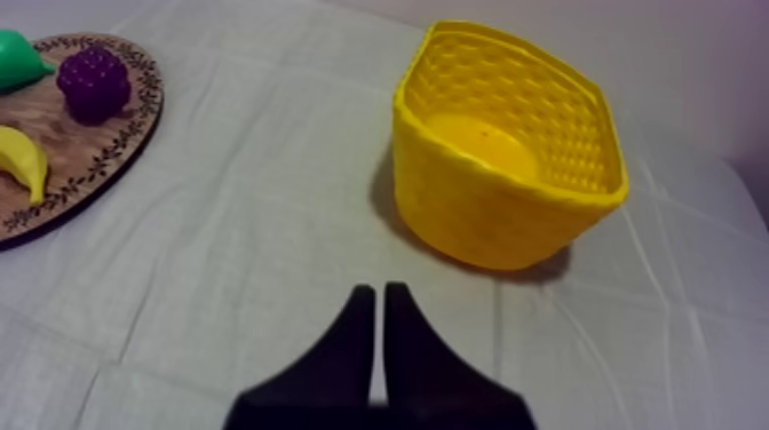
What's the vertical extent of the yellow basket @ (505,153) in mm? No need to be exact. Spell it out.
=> One hundred two millimetres
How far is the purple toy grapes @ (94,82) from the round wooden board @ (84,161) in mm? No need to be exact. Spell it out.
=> Sixty-eight millimetres
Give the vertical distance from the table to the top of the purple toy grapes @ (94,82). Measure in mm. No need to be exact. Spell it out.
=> Forty-eight millimetres
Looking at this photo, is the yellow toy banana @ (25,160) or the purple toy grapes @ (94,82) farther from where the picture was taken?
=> The purple toy grapes
